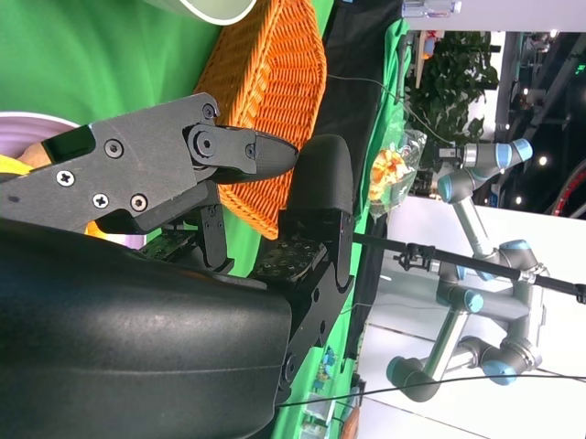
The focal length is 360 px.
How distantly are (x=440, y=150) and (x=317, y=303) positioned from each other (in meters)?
1.124

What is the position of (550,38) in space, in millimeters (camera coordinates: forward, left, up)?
(4420, -3164, 2269)

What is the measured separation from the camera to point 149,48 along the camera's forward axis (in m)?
0.322

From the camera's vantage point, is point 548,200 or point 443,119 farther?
point 548,200

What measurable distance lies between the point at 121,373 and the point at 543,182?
5748 mm

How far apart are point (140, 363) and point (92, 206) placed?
0.137ft

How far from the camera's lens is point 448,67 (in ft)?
13.317

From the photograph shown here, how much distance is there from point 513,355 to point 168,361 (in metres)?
1.610

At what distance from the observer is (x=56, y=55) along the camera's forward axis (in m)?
0.246

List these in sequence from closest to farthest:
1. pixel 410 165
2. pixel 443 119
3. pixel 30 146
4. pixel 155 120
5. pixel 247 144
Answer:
pixel 155 120 → pixel 247 144 → pixel 30 146 → pixel 410 165 → pixel 443 119

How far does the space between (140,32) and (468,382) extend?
179.9 centimetres

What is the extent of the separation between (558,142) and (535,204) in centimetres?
86.2

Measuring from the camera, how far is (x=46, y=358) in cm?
5.6

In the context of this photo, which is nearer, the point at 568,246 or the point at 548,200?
the point at 568,246

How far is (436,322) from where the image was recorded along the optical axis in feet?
5.422

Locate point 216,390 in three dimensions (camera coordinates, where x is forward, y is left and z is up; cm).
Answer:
(8.0, 1.9, -3.9)

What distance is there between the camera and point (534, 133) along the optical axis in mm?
4729

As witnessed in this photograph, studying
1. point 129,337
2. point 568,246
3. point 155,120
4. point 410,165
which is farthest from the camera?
point 568,246

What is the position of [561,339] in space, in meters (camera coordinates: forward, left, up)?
(1.501, -1.122, -0.518)

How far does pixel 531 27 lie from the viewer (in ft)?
7.405

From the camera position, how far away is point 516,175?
15.985 feet

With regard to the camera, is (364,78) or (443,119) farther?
(443,119)

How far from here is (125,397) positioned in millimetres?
65
